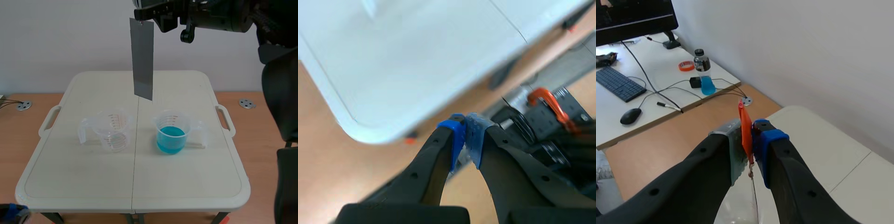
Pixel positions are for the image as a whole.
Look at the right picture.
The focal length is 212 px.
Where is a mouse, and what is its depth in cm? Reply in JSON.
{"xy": [630, 116], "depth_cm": 91.0}
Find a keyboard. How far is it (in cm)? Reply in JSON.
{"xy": [620, 84], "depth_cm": 109.7}
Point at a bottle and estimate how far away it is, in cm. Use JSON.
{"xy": [704, 74], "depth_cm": 100.3}
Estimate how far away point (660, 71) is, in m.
1.21
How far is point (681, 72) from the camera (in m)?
1.20
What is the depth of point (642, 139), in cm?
85.2
